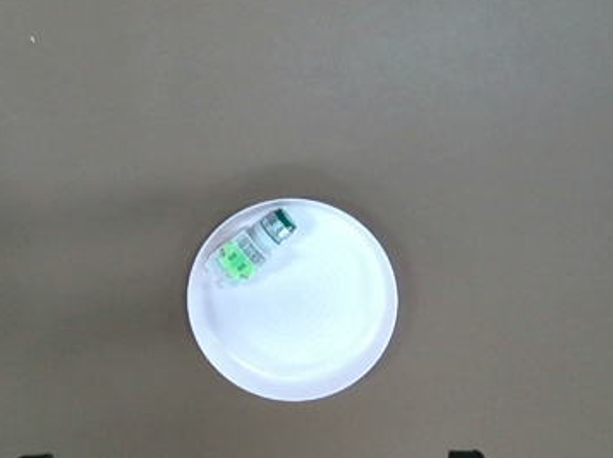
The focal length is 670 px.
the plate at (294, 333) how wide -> 7.2 inches
